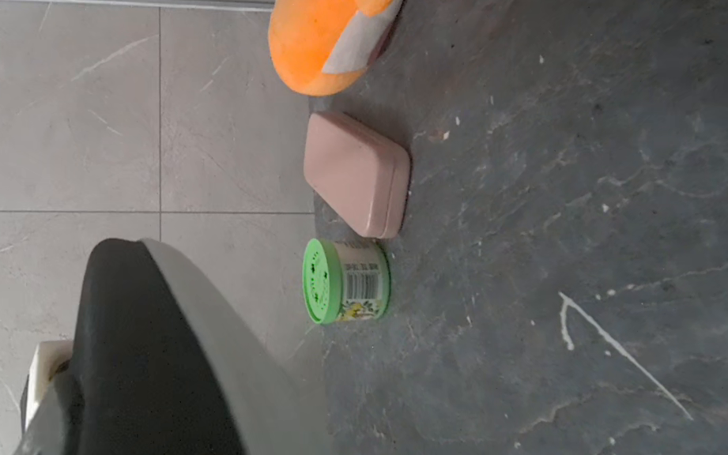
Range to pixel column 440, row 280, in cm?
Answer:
I'd estimate 39.2 centimetres.
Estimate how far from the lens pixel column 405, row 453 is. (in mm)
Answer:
I'd say 442 millimetres.
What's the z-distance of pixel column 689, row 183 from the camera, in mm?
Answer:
Estimated at 244 millimetres.
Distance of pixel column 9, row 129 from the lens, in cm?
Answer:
The camera is 56.0 centimetres from pixel column 9, row 129.
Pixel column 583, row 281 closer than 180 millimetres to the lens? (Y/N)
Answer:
N
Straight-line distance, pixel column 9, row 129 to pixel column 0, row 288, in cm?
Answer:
~18.6 centimetres
